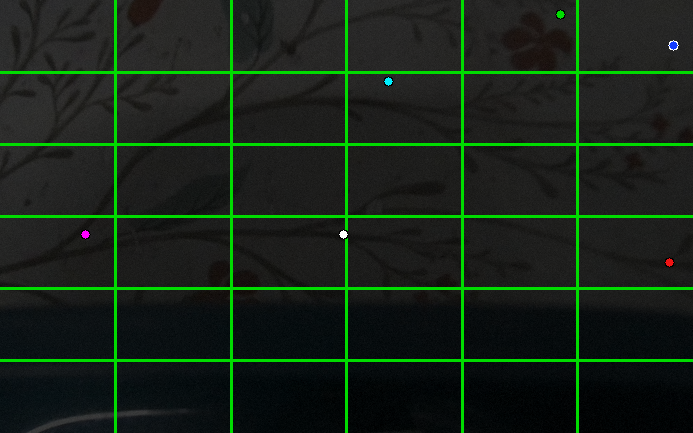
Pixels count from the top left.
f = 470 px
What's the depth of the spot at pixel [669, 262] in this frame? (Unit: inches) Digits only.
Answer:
4.7
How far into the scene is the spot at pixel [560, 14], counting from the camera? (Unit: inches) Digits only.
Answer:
4.9
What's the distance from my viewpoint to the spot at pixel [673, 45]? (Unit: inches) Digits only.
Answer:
5.1
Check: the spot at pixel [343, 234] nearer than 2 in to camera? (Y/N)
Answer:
N
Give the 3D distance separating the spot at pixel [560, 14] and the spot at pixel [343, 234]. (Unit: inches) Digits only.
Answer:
2.8
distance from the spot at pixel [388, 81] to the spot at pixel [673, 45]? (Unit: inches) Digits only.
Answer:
2.6
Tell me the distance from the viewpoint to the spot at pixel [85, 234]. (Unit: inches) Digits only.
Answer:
3.9
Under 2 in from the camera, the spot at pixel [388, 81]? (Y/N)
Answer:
N
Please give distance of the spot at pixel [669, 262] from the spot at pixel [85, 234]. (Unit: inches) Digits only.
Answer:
5.1
